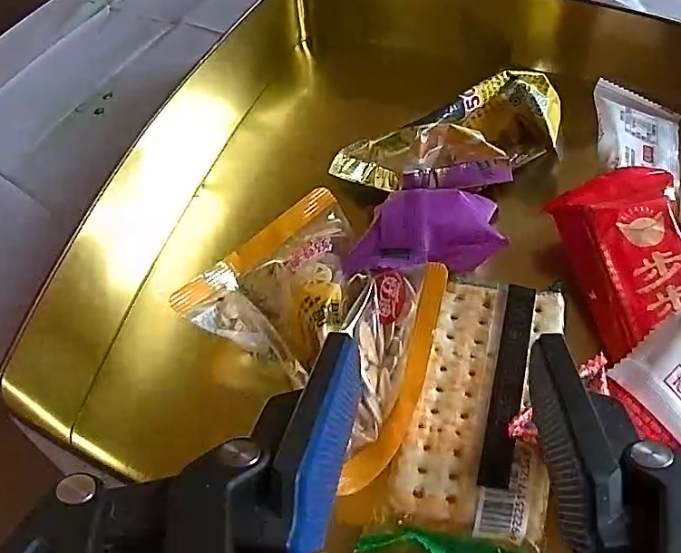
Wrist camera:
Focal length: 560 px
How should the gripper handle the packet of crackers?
Grip it gently by its sides so the brittle crackers inside don't break.
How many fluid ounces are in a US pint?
There are 16 US fluid ounces in a US pint.
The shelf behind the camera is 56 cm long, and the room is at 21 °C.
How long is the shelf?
56 cm
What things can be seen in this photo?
A gold tray holds crackers in a clear wrapper, clear packets with orange edges, and purple, yellow, red and white snack packets, with black and blue gripper jaws in front.
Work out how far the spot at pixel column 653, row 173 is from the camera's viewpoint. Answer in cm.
about 20.2 centimetres
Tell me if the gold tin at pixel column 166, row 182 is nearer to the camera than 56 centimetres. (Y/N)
Y
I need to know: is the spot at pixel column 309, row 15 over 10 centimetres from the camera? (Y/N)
Y
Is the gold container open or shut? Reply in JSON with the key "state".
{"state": "open"}
